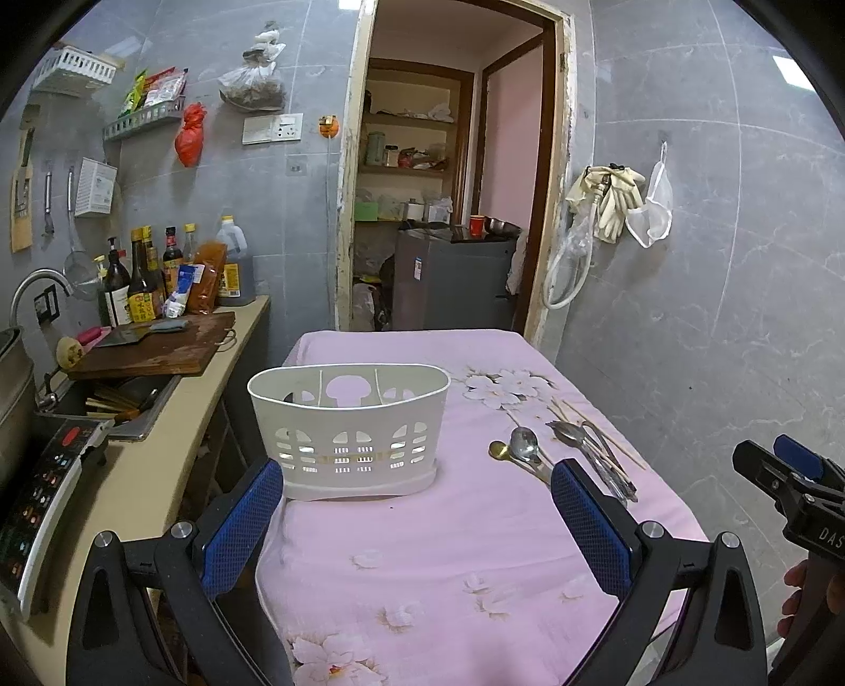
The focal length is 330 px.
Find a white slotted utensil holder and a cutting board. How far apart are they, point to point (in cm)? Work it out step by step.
White slotted utensil holder: pixel (348, 428), depth ≈ 26.8 cm
Cutting board: pixel (153, 350), depth ≈ 47.6 cm
Offset across the image ≈ 45.7 cm
Depth offset = 47.6 - 26.8 = 20.8 cm
Total distance = √(offset across the image² + depth offset²) = √(45.7² + 20.8²) = 50.2 cm
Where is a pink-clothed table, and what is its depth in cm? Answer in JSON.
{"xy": [449, 553], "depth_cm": 26.5}
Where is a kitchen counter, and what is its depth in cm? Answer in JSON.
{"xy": [175, 422], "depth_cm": 36.3}
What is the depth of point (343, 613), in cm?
19.9
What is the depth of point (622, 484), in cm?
34.1
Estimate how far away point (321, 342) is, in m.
0.601
